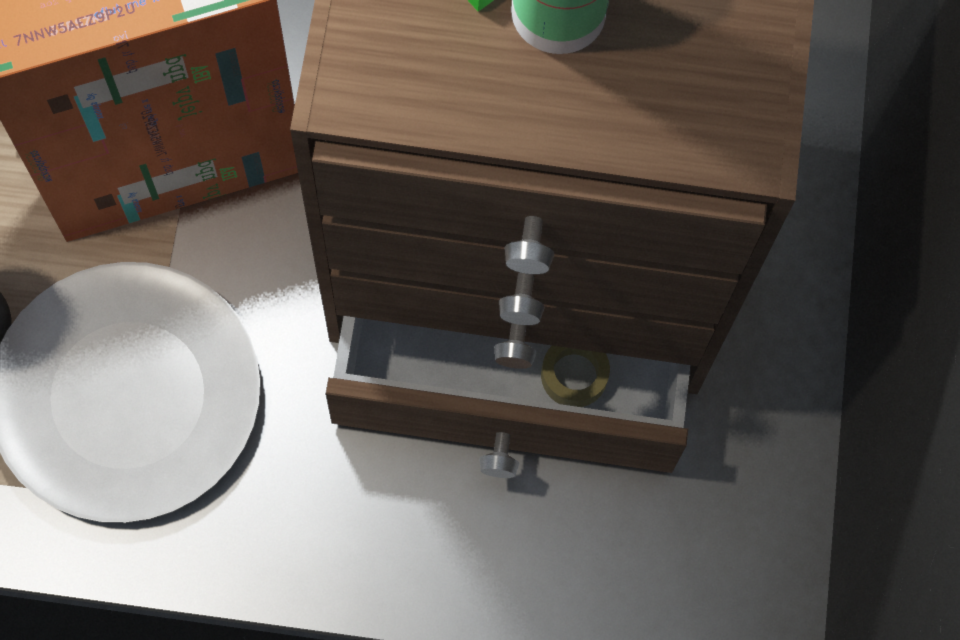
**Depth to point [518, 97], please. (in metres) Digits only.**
0.98

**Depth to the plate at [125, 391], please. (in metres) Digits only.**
1.31

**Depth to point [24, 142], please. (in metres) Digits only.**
1.18

